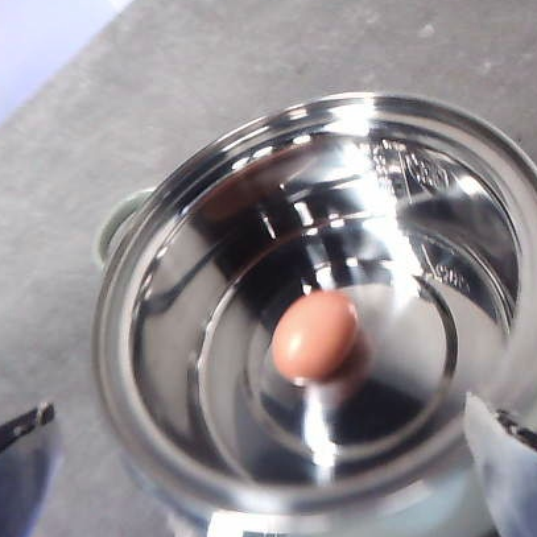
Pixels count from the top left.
If you stretched a string from the shiny inner pot at (371, 215) straight to the brown egg at (315, 333), how long would it be?
8.4 centimeters
Measure the width of the brown egg from the image.
4.7 centimeters
